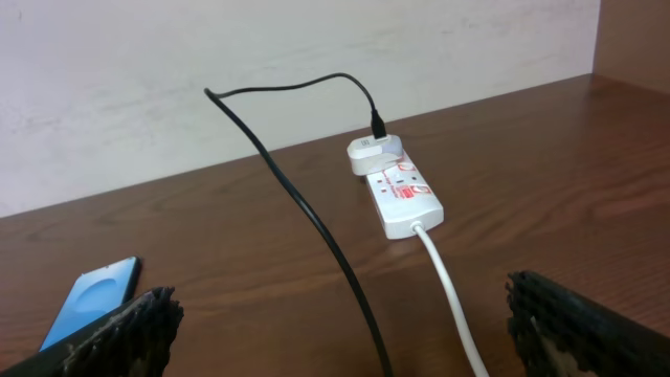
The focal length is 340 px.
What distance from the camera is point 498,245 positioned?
1.050 ft

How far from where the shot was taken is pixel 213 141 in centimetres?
60.4

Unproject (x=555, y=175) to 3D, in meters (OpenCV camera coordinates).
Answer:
(0.260, -0.013, 0.392)

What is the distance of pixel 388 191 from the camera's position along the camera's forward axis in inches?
15.37

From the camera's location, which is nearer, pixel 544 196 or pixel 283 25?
pixel 544 196

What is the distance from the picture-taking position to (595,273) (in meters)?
0.273

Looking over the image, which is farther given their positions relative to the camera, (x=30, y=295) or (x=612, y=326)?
(x=30, y=295)

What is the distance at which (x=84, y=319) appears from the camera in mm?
339

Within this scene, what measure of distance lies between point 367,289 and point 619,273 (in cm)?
20.2

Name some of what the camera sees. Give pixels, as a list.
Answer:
- black cable [358, 294]
- white cord [452, 305]

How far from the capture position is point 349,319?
28.6 centimetres

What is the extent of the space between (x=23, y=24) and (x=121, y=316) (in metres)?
0.624

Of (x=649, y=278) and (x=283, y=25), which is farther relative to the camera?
(x=283, y=25)

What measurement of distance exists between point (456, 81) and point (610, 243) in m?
0.393

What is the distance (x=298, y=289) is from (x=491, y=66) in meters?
0.523

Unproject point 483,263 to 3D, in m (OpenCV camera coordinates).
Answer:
(0.137, 0.069, 0.306)

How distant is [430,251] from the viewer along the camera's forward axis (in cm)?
31.8

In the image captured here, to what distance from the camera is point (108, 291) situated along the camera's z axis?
36.7 centimetres
